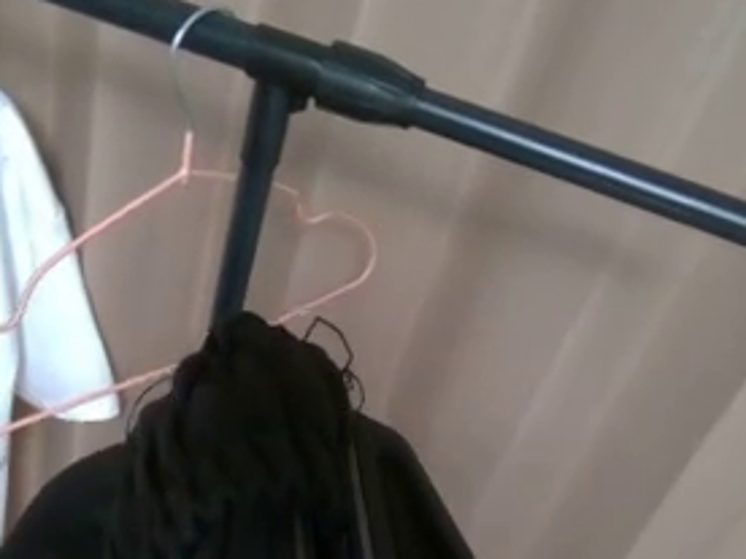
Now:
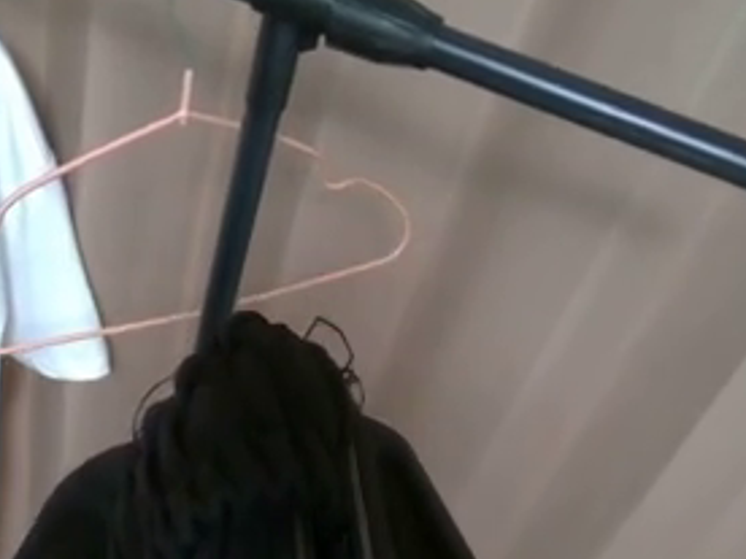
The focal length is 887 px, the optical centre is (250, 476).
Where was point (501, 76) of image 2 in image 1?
[481, 134]
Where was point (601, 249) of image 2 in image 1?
[594, 288]
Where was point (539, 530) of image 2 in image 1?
out of view
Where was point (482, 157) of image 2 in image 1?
[476, 203]
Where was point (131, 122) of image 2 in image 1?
[136, 179]
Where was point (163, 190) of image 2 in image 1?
[169, 239]
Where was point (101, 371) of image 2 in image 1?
[110, 411]
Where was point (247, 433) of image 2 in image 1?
on the gripper
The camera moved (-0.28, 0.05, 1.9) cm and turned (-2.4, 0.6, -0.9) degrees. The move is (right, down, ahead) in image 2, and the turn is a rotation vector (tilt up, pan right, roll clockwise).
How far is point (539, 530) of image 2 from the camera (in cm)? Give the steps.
In image 1: out of view, so can't triangulate
Estimated depth ~ 94.4 cm
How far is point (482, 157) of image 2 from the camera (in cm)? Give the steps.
In image 1: (476, 203)
Lens distortion: small
With the camera's turn undone = (476, 203) rotated by (2.4, -0.6, 0.9) degrees = (474, 166)
Parallax in y = 166 - 157 = 9 px, too small to triangulate
Estimated depth ~ 71.9 cm
